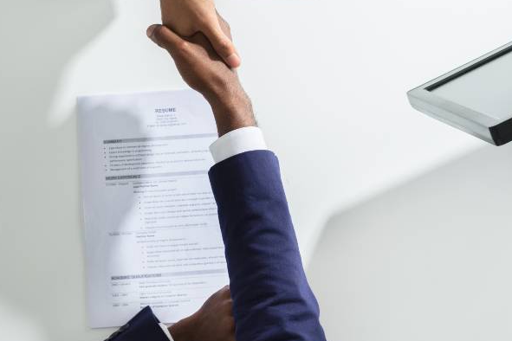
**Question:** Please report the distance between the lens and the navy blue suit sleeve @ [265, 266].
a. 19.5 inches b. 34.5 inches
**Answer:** b

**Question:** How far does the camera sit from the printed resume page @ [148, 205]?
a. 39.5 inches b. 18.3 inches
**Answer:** a

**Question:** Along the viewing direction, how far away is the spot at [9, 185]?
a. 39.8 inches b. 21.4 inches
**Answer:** a

